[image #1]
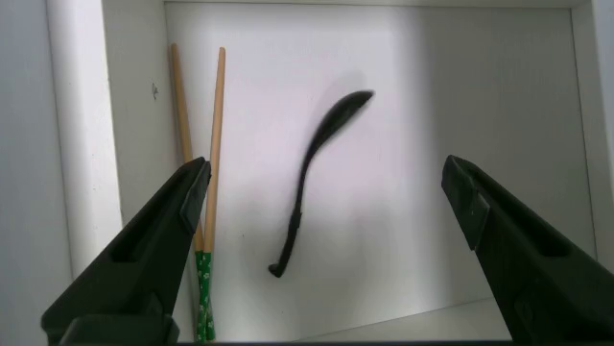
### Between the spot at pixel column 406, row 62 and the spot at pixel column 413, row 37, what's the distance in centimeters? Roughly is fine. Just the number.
2

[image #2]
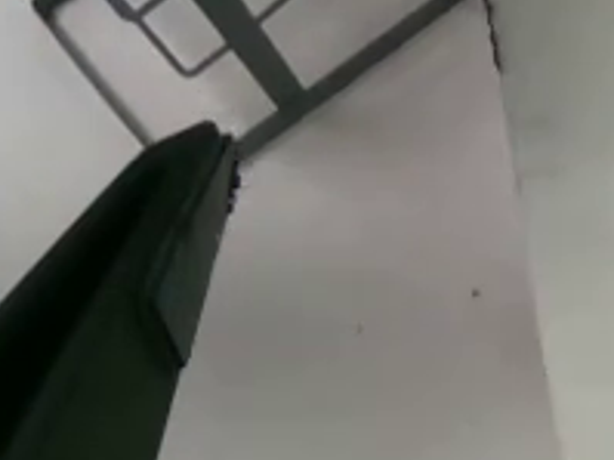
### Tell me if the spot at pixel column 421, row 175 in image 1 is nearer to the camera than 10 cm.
no

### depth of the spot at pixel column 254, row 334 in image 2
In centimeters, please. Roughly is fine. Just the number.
33

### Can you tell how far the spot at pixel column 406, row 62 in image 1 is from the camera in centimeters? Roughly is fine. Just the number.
24

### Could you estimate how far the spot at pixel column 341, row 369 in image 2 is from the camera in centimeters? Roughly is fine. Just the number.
32

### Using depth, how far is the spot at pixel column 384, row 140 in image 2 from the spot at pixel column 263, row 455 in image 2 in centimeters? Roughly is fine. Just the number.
11

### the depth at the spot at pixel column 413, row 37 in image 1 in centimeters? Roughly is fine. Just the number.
24

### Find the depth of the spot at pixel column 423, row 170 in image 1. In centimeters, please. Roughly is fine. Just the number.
25

